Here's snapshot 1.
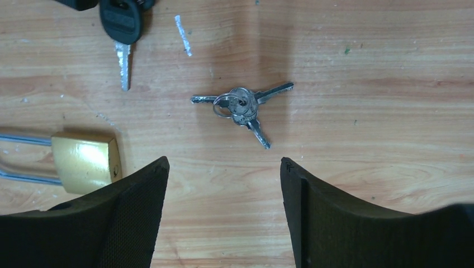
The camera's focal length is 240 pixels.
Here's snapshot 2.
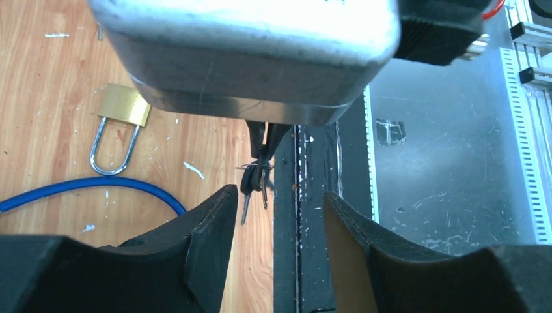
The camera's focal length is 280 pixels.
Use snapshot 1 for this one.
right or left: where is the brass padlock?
left
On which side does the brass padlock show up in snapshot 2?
left
